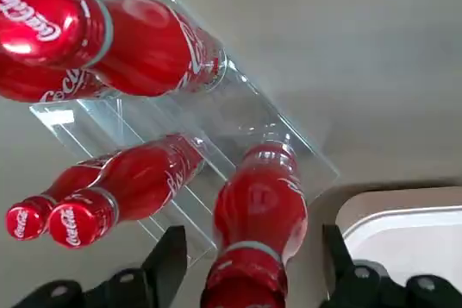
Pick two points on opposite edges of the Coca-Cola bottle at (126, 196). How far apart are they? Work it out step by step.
True size ≈ 4.1 cm
Opposite edges: (103, 169), (144, 218)
Size in pixels = sqrt((144 - 103)^2 + (218 - 169)^2) = 64 px
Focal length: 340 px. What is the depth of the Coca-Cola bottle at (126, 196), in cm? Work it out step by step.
Distance from the camera = focal length * true size / size in pixels = 340 * 4.1 / 64 = 21.8 cm
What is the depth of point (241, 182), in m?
0.17
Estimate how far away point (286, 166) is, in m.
0.21
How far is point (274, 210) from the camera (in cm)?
14.9
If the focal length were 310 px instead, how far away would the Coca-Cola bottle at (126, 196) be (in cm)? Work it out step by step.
Distance from the camera = focal length * true size / size in pixels = 310 * 4.1 / 64 = 19.9 cm
